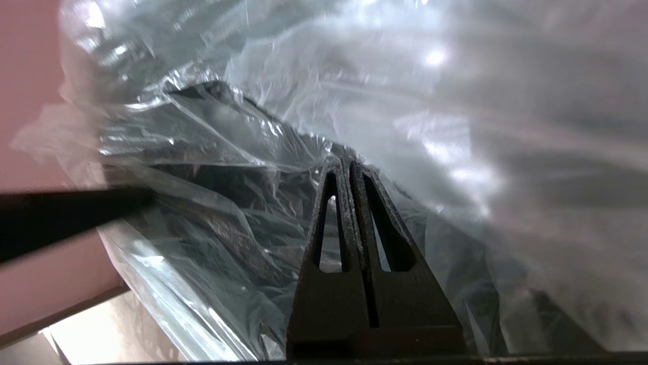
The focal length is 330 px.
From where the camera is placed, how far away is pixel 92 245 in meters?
0.710

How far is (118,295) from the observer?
30.69 inches

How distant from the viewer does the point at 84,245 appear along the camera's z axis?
0.697m

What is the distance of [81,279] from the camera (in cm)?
69.5

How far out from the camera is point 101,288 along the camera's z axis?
2.401 feet
